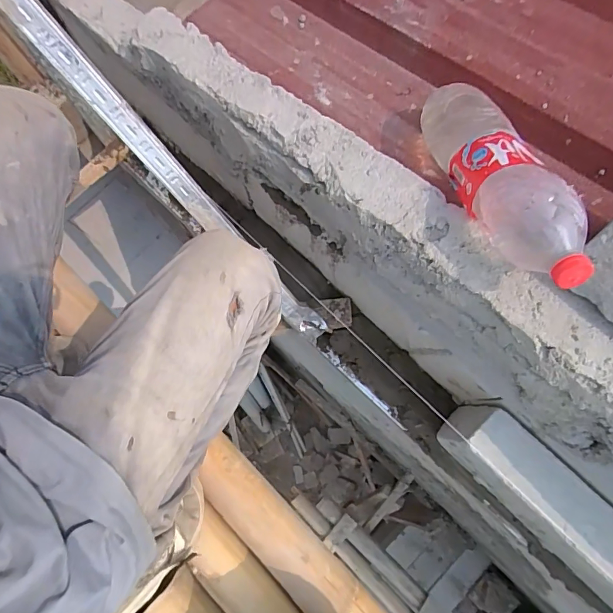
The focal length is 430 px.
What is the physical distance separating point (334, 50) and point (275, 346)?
2048mm

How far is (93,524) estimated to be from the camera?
376 mm

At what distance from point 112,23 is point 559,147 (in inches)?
28.38

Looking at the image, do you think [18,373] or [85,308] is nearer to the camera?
[18,373]

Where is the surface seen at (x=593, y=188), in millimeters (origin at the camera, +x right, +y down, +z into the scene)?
(369, -151, 558)

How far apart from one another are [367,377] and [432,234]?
402 mm

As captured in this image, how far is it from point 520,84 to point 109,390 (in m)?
0.65

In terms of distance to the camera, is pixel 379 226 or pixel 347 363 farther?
pixel 347 363

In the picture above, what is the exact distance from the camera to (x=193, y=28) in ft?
2.07

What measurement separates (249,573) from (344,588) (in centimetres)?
14.7

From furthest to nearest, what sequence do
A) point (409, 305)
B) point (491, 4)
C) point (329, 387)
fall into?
point (329, 387), point (491, 4), point (409, 305)

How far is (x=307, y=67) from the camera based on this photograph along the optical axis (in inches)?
26.82

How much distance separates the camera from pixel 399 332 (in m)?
0.76

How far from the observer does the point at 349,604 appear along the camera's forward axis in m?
0.65

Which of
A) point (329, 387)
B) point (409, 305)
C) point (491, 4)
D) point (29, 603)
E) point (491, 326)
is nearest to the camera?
point (29, 603)

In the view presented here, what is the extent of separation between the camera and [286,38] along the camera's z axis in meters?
0.69

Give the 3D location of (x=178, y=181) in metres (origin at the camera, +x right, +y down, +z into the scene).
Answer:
(-0.170, -0.165, 0.575)

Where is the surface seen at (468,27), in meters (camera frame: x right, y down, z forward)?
(0.249, -0.430, 0.667)

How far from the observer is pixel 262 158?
1.976 ft

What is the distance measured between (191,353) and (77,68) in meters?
0.34

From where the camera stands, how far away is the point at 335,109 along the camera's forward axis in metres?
0.65

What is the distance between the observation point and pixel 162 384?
41.9 cm

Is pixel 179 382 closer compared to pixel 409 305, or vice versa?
pixel 179 382
